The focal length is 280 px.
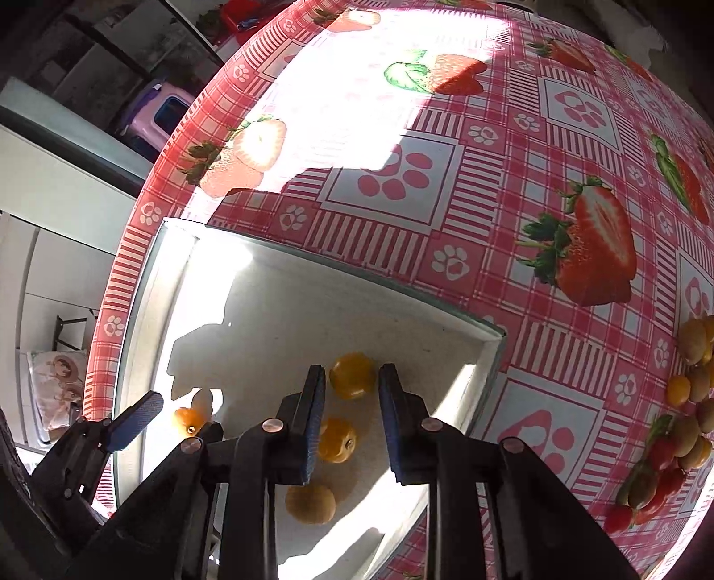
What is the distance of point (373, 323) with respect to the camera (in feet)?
0.43

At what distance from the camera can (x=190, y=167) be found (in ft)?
0.57

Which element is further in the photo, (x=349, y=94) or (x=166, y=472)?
(x=349, y=94)

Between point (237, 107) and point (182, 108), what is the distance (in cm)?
125.5

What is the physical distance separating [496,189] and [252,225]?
15.5cm

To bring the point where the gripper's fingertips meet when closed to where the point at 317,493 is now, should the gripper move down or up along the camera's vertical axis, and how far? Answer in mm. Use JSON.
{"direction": "down", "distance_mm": 55}

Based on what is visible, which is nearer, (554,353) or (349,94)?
(554,353)

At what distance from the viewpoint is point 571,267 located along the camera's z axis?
0.357 ft

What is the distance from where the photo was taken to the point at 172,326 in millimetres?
173

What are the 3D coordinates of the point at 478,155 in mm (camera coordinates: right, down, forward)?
(77, -90, 135)

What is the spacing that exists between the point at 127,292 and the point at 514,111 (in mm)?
317

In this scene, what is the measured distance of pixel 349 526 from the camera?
0.379 feet

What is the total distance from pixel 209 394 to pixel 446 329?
145 millimetres

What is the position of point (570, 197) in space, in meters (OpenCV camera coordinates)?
(0.129, -0.062, 0.113)

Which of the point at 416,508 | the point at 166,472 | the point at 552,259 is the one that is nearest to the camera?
the point at 166,472

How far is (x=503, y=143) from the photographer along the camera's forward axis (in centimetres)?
13.1

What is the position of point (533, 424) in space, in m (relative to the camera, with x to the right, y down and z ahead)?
(0.090, 0.059, 0.103)

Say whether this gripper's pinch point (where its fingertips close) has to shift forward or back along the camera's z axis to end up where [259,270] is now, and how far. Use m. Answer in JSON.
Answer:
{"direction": "forward", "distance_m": 0.027}

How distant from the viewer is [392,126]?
0.15 meters

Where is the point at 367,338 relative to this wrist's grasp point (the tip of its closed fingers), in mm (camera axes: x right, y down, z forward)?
(7, -20, 2)

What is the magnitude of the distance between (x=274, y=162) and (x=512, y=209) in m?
0.16

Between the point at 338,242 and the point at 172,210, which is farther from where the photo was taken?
the point at 172,210

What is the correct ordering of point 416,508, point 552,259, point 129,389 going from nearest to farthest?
point 416,508, point 552,259, point 129,389

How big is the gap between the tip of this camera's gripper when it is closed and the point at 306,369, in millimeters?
25

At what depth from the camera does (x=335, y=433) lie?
0.11 metres

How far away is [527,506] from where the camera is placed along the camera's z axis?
41 millimetres

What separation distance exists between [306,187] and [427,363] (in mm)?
128
